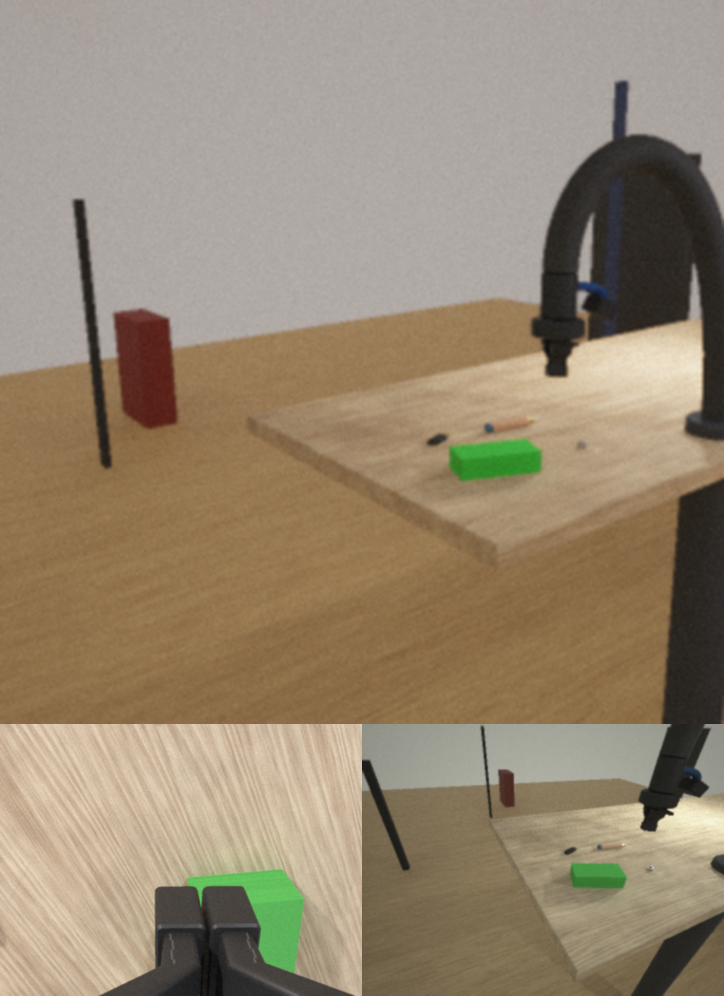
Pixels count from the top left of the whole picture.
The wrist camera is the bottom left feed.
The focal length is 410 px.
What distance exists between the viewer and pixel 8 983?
0.230m

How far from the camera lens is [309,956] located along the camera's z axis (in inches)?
9.86

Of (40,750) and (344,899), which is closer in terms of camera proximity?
(40,750)

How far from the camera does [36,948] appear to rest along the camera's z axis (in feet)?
0.726

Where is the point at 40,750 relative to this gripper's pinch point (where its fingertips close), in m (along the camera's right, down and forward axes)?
(-0.065, -0.065, 0.079)

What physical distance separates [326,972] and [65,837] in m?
0.179

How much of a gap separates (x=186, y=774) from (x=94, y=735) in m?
0.045

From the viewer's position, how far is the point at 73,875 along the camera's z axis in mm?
204

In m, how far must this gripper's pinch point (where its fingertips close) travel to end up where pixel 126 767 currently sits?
0.109

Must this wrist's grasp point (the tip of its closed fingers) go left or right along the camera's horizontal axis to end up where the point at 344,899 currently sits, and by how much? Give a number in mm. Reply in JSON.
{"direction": "right", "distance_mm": 88}

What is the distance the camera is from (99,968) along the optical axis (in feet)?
0.766

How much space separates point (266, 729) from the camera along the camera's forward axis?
0.603ft

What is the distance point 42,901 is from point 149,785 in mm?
83

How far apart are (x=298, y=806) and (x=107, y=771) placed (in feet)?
0.309

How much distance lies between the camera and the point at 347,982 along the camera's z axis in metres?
0.265

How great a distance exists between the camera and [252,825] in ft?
0.671

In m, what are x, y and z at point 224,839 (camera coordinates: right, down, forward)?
(0.022, -0.010, 0.206)

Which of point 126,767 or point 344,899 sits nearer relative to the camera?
point 126,767

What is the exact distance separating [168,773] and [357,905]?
5.31 inches

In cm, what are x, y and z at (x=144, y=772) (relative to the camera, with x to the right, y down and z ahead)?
(-1.7, -4.0, 18.5)

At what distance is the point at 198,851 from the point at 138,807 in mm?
38

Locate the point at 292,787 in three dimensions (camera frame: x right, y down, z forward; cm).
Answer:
(5.3, -3.5, 19.8)

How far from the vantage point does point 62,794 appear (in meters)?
0.184
